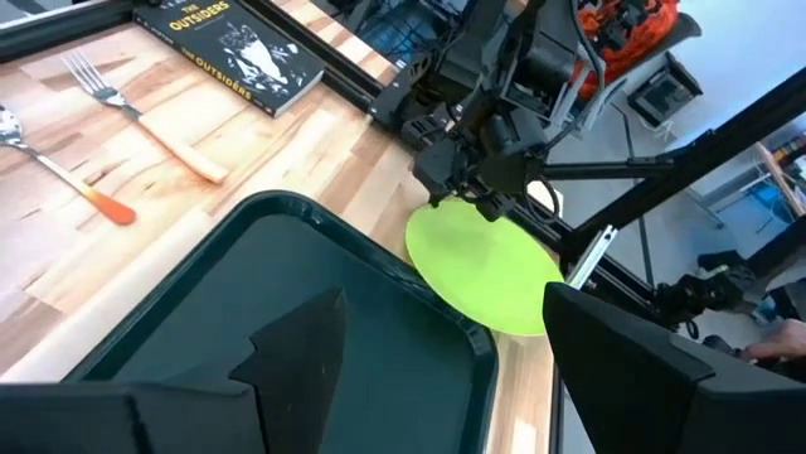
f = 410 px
- Which direction, right or left, would a robot push the tray at pixel (416, 389) to get it to the spoon at pixel (121, 215)?
= left
- To place the tray at pixel (416, 389) at the spoon at pixel (121, 215), would a person move it down or up in the picture?
= up
